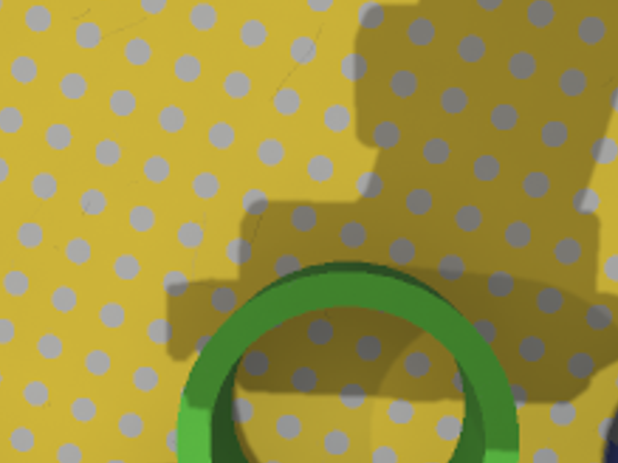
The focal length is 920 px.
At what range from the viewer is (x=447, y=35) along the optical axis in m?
0.29

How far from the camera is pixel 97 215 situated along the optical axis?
300mm

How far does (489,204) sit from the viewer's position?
293 mm

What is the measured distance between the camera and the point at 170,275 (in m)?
0.30

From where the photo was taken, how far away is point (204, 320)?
0.980 ft

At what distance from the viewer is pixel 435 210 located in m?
0.29

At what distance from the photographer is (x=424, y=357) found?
0.30m

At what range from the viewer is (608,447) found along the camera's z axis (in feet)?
0.94
